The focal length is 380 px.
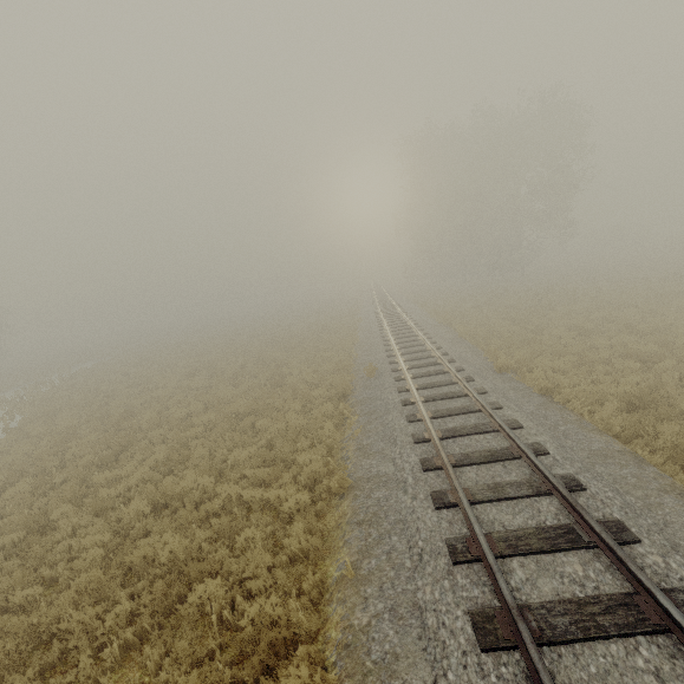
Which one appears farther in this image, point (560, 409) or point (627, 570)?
point (560, 409)

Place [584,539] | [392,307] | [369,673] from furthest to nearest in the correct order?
[392,307], [584,539], [369,673]

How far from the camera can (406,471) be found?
775 centimetres

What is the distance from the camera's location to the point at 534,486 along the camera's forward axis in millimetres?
6428

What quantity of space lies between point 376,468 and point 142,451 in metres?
8.65

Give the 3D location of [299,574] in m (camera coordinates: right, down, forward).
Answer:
(-0.73, 3.99, 6.31)

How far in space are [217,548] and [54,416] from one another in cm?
1839

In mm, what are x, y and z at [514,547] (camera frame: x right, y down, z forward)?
(2418, 2889, 5200)

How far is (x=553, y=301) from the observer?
2343 centimetres

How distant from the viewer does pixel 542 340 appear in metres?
16.6

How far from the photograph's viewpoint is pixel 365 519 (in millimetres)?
6701

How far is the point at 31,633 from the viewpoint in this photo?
18.8 ft

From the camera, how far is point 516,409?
31.8 ft

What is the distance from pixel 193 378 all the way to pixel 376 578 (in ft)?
58.7

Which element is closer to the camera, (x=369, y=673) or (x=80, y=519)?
(x=369, y=673)

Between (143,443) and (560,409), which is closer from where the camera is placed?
(560,409)

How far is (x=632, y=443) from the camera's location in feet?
26.1

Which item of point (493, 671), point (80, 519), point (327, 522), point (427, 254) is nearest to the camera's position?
point (493, 671)

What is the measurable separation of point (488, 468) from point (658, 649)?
365 centimetres

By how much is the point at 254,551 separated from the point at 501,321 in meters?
18.4
